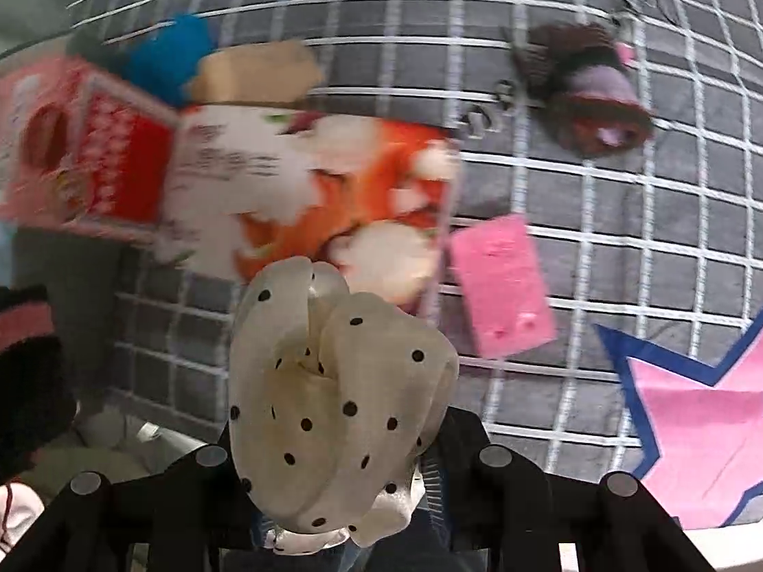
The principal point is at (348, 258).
1. From the gripper camera's point of view, where exactly is the cream polka-dot scrunchie? Please answer with x, y, z in centimeters using the axes x forward, y right, z up.
(7.6, -0.3, -2.2)
